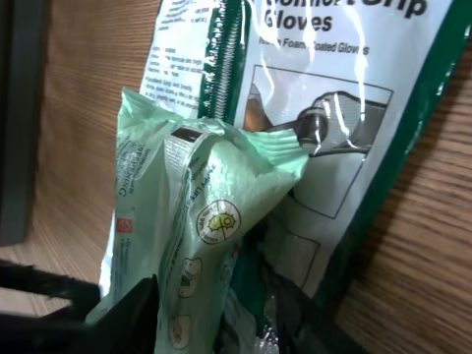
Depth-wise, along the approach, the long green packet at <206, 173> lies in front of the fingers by 0.008 m.
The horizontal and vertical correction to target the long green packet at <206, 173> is 0.003 m to the left and 0.035 m up.
